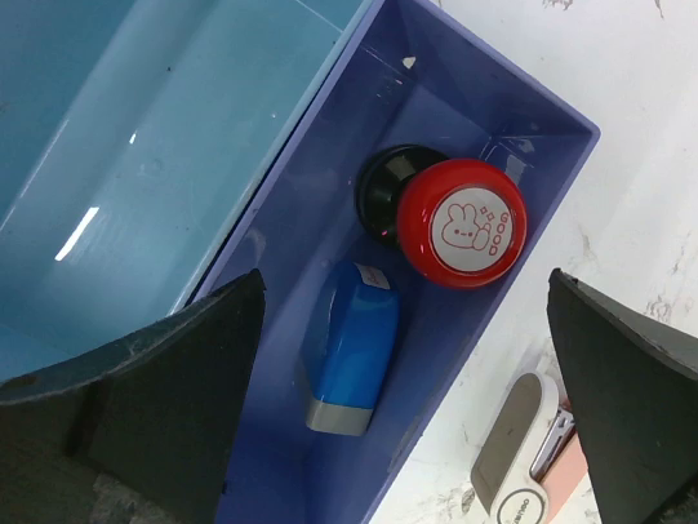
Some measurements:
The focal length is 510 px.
Question: wondering how long the blue block at (351, 350) is
A rough figure will do.
Answer: 6 centimetres

Question: How much distance separates the camera from the purple bin at (426, 60)? A rough figure will do.
Answer: 17 centimetres

Question: ok so the stapler at (510, 460) and the blue block at (351, 350), which one is further away from the camera in this shot
Answer: the stapler

